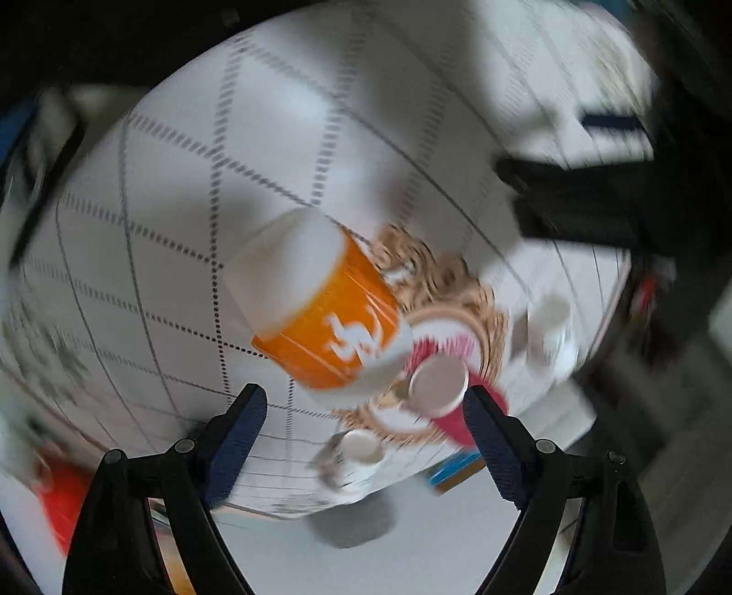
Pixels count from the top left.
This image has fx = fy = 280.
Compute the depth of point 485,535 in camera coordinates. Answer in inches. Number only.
33.0
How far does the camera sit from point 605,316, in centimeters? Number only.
41.3
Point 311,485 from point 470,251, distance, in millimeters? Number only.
472
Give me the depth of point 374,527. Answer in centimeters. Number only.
100.8
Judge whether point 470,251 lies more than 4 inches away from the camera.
yes
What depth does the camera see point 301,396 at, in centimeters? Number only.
26.2
